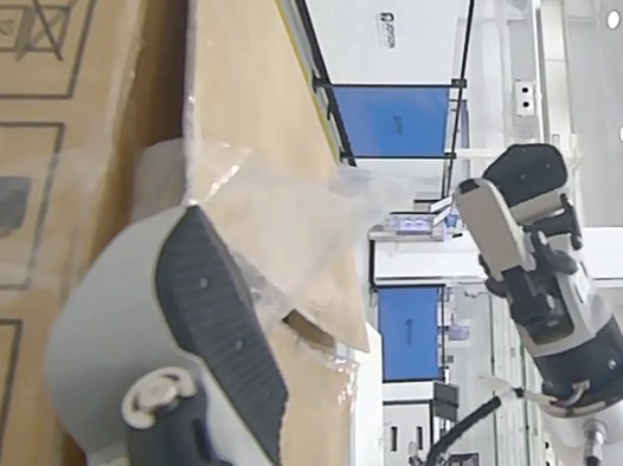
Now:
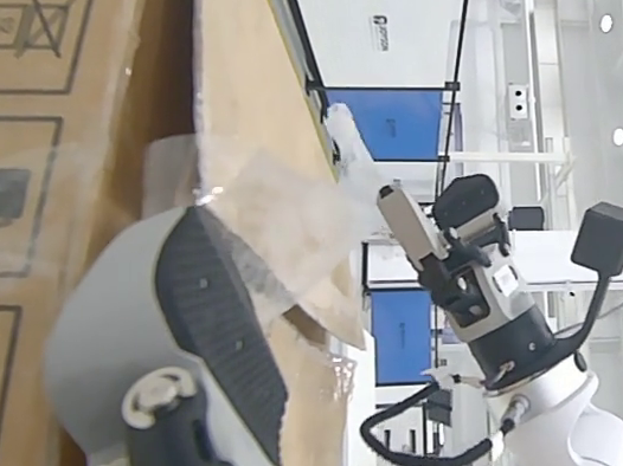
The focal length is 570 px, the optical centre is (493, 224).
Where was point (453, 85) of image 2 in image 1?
[459, 82]
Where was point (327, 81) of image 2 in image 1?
[334, 78]
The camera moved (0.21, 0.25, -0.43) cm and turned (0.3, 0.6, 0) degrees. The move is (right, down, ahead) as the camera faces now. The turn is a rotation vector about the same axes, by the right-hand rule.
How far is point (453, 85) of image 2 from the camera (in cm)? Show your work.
Same point in image 1: (459, 82)
Lens distortion: small
With the camera's turn undone = (459, 82) rotated by (-0.3, -0.6, 0) degrees = (453, 85)
Shift in x = 453 − 453 = 0 px, too small to triangulate
Depth ≈ 414.5 cm
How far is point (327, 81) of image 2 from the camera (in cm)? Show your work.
Same point in image 1: (334, 78)
Lens distortion: small
With the camera's turn undone = (334, 78) rotated by (-0.3, -0.6, 0) degrees = (328, 81)
Shift in x = 328 − 327 = 1 px, too small to triangulate
Depth ≈ 402.0 cm
